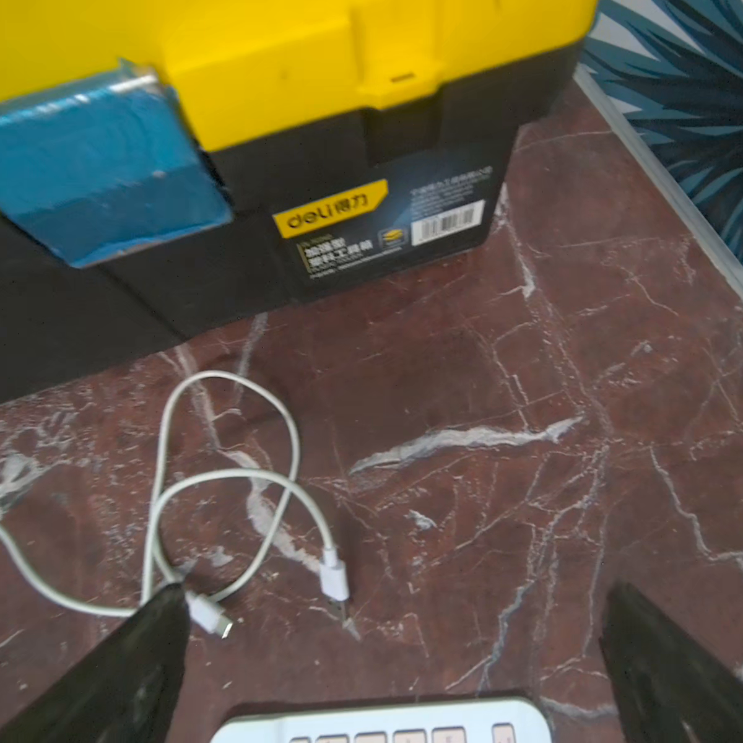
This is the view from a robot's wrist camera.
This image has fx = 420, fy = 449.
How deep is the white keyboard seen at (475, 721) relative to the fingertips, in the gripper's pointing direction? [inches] 1.4 in or so.
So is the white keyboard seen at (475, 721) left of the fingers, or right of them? Pretty sure it's right.
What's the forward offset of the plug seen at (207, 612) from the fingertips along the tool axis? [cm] It's 6.4 cm.
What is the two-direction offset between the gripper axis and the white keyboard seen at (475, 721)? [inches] It's 1.4 in right and 4.9 in down.
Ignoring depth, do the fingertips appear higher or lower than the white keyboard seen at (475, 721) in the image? In the image, the fingertips appear higher than the white keyboard seen at (475, 721).
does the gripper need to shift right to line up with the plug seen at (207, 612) Nope
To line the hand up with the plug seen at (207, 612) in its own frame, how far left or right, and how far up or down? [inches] The gripper should go 3.5 in left and 3.8 in down.
